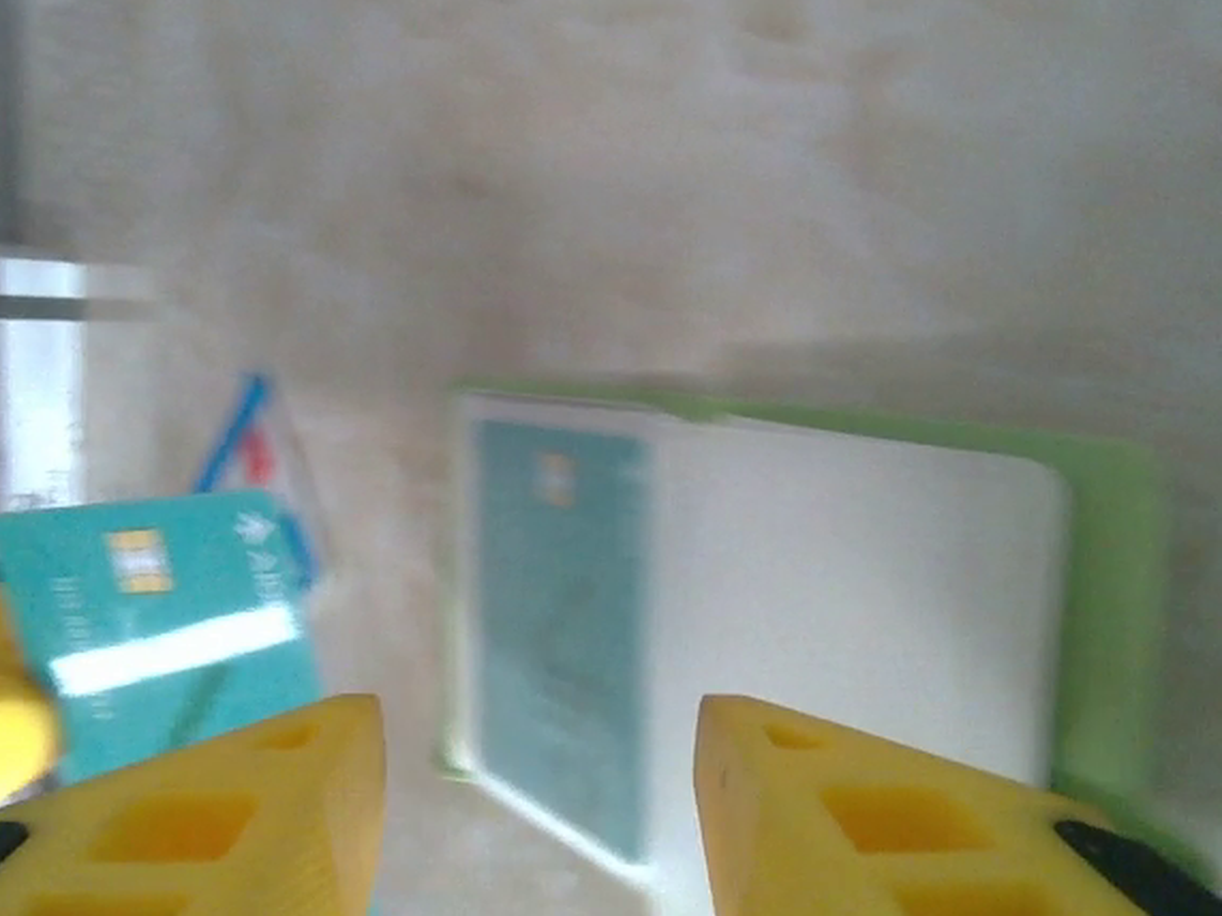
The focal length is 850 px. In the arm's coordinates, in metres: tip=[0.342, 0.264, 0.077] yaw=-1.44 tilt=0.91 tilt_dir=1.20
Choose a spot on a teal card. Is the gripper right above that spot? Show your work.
Teal card: pixel (155, 608)
Going straight down, the gripper lands at: (837, 620)
Gap right in the image ≈ -0.073 m
Gap up in the image ≈ 0.003 m
Image right, in the arm's axes = (cos(yaw), sin(yaw)) = (cos(-1.44), sin(-1.44)) = (0.130, -0.991)
Image up, in the arm's axes = (-sin(yaw), cos(yaw)) = (0.991, 0.130)
Move = gap right * image right + gap up * image up = -0.073 * (0.130, -0.991) + 0.003 * (0.991, 0.130) = (-0.007, 0.073) m
Goal = tip + move = (0.342, 0.264) + (-0.007, 0.073) = (0.335, 0.337) m
Distance to move = sqrt((-0.007)^2 + 0.073^2) = 0.073 m
Lined up (within 0.02 m)? 0.073 >= 0.02, so no
